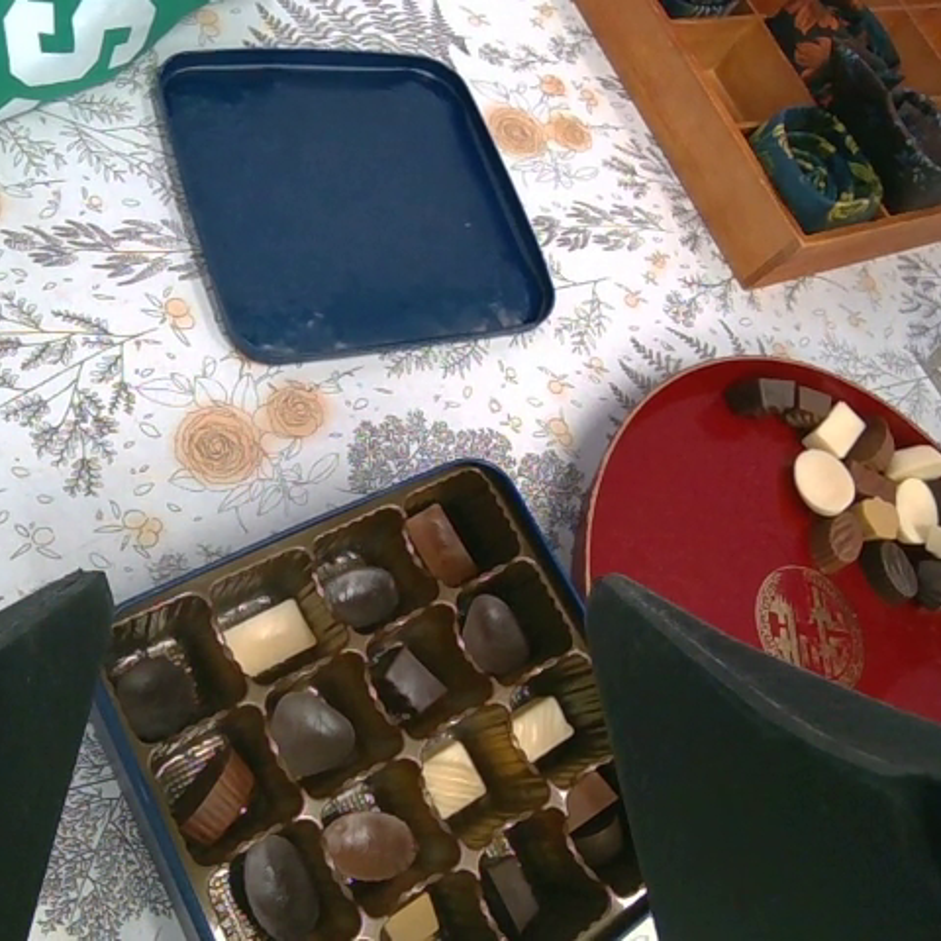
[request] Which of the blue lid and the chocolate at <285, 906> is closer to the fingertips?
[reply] chocolate
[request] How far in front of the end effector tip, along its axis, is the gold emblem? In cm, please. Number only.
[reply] 14.1
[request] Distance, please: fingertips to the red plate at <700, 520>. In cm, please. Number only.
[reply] 34.6
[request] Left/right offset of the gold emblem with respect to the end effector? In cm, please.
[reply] right 23.8
